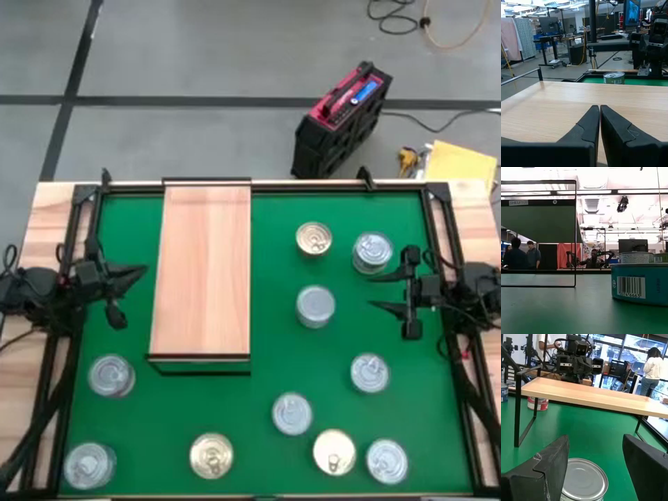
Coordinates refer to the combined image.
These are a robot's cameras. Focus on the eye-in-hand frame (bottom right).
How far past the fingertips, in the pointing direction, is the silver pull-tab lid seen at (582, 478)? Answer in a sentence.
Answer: Only counting the approach direction, the silver pull-tab lid seen at (582, 478) is forward of the fingertip plane by 3.5 inches.
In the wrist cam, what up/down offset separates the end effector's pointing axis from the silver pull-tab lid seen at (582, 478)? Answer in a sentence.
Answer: In the gripper frame, the vertical correction needed to align with the silver pull-tab lid seen at (582, 478) is 4.8 inches down.
